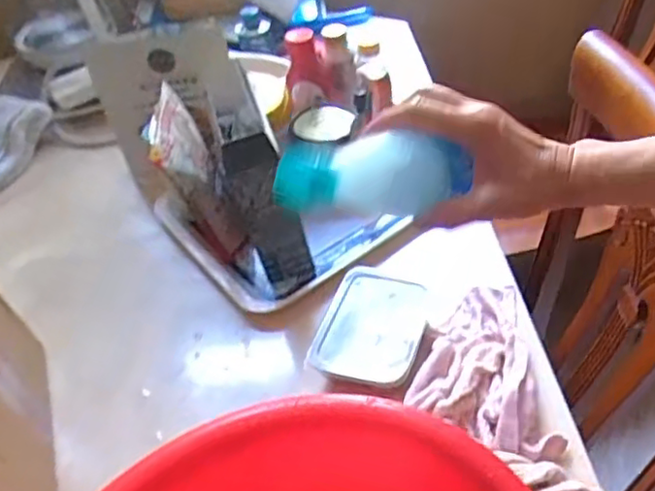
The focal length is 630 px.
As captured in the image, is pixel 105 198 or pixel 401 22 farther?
pixel 401 22

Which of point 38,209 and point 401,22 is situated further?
point 401,22

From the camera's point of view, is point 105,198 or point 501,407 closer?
point 501,407

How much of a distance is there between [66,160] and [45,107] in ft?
0.333

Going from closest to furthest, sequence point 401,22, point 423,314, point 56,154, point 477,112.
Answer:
point 477,112 < point 423,314 < point 56,154 < point 401,22

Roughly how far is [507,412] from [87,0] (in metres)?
0.951

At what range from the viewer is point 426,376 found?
63.2 cm

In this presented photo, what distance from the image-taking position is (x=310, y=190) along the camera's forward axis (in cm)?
36.5

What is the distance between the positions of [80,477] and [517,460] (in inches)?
15.88

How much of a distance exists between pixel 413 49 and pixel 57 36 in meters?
0.622

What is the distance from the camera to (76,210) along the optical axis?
0.974 meters

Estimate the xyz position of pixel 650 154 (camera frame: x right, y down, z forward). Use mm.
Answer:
(217, -60, 388)

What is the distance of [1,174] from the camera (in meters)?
1.022

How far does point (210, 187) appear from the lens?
789 millimetres

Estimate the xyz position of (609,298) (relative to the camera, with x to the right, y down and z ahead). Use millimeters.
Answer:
(339, 66, 715)

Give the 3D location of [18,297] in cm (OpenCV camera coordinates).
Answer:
(-34.9, 5.6, 87.5)

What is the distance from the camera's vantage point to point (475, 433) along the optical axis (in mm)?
611

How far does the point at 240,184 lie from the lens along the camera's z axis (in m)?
0.689

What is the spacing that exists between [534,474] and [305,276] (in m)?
0.368

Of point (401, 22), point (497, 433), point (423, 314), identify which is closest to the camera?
point (497, 433)

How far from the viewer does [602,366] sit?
72.8 cm

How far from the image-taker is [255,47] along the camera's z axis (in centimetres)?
108.6

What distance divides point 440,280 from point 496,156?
1.092ft
